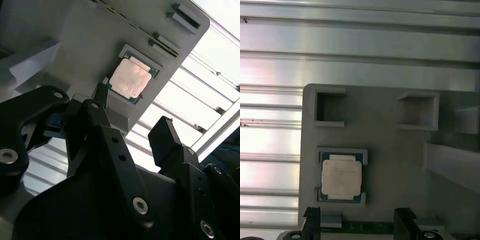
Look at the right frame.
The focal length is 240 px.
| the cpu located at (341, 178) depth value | 10.1 in |
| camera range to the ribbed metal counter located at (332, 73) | 10.9 in |
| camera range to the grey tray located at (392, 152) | 10.9 in |
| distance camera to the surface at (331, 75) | 10.9 in |
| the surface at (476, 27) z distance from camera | 11.5 in |
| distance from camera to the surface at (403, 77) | 11.2 in |
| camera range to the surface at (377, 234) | 10.2 in |
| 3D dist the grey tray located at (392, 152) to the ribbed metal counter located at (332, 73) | 4.5 in |
